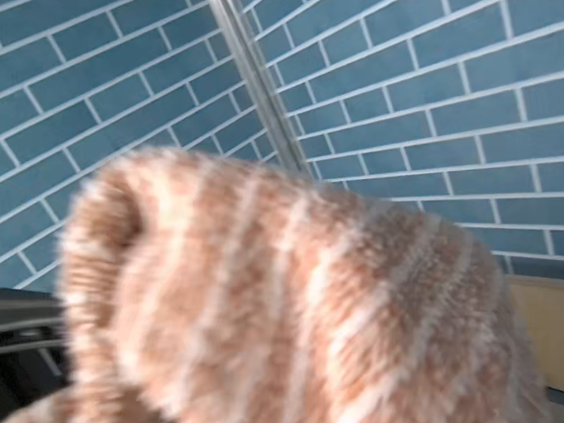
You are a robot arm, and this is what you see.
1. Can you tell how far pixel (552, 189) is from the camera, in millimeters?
The camera is 550 mm from pixel (552, 189).
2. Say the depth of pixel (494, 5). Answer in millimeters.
Pixel (494, 5) sits about 508 mm away.
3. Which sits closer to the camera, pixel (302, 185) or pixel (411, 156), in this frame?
Closer: pixel (302, 185)
